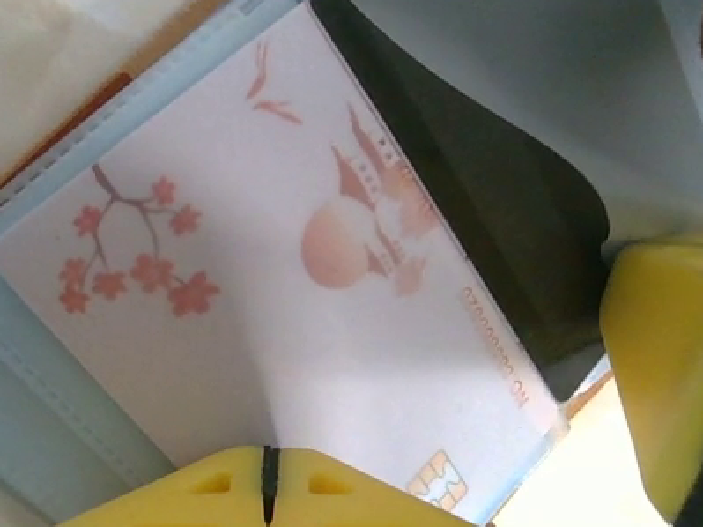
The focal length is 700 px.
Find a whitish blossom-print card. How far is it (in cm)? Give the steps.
Pixel: (252, 272)
Opposite edges: (153, 440), (441, 222)
Size in the image = √((441 - 153)² + (440 - 222)²) = 361 px
Physical size ≈ 5.0 cm
Depth = focal length · physical size / size in the image = 700 · 5.0 / 361 = 9.7 cm
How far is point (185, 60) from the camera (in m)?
0.08
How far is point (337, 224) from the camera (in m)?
0.09
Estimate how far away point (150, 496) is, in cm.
7.6
